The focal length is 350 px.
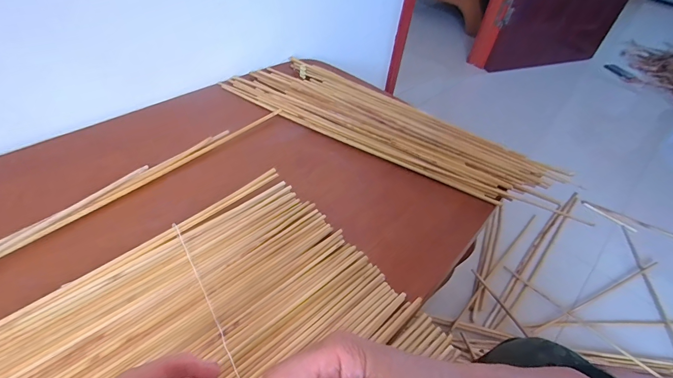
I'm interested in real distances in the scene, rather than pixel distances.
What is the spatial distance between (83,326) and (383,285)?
325 mm

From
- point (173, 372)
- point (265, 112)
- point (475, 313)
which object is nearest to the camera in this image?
point (173, 372)

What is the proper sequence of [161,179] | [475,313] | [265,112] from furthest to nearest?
[475,313] → [265,112] → [161,179]

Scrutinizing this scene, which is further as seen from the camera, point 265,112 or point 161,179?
point 265,112

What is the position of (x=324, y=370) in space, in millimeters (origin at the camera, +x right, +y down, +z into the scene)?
(-7, 103, 199)

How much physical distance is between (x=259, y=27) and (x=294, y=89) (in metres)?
0.53

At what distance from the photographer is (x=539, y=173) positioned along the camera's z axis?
58.2 centimetres

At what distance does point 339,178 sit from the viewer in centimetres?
58.8

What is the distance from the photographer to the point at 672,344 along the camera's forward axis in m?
0.83

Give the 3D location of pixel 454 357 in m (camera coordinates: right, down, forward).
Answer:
(0.134, 0.191, 0.398)

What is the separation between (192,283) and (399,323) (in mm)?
240

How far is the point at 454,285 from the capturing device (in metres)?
0.91

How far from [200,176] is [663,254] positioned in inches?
52.81

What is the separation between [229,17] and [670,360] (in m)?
1.45

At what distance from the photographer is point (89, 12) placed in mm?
1006

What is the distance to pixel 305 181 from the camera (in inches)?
22.60

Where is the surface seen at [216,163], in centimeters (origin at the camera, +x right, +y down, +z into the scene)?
(-19.0, -4.1, 55.4)

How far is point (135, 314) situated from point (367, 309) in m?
0.25

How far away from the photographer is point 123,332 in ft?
1.18

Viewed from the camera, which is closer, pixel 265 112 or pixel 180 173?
pixel 180 173

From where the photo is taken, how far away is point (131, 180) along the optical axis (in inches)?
20.03

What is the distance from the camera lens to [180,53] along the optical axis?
3.612ft

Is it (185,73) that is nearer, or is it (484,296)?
(484,296)
